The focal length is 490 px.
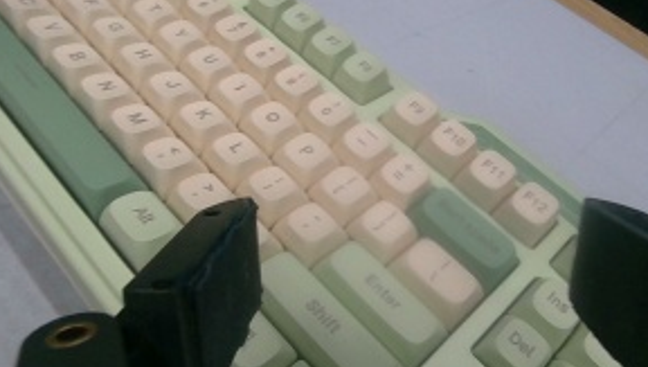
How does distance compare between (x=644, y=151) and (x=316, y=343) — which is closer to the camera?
(x=316, y=343)

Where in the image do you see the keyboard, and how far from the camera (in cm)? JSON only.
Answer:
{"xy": [183, 70], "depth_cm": 19.5}

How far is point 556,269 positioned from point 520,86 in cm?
15.9

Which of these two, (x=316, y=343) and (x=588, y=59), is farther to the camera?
(x=588, y=59)

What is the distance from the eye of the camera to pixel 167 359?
68 millimetres

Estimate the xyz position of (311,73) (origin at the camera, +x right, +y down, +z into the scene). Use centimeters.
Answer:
(-0.4, -4.2, 19.3)

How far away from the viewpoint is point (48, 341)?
0.067 meters

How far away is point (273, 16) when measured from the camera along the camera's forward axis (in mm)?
217

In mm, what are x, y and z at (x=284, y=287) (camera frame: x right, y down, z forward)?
(-11, 29, 136)

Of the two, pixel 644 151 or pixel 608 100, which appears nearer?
pixel 644 151

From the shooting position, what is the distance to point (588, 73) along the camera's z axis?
309mm

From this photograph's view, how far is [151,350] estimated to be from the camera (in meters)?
0.068

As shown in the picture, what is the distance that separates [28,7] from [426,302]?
180 millimetres

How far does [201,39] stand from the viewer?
0.202 m

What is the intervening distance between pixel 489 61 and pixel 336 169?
0.573 feet

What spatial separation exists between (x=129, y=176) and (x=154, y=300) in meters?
0.097

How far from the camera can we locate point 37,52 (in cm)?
19.0

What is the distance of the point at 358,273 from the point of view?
0.142 metres
